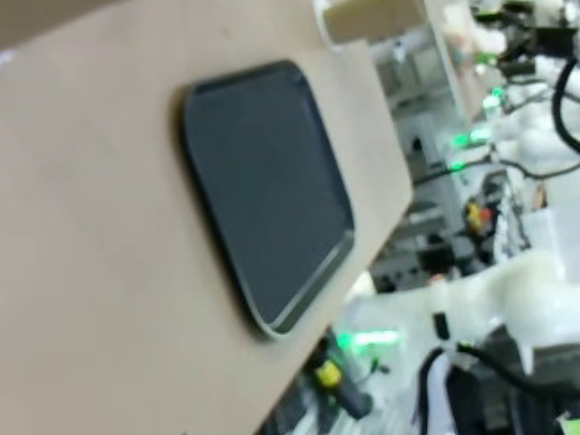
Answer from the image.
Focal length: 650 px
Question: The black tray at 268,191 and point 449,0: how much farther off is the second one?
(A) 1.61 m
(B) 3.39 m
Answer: A

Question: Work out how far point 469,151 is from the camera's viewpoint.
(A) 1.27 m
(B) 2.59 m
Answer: B

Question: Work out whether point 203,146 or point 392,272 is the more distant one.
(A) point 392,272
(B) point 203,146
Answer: A

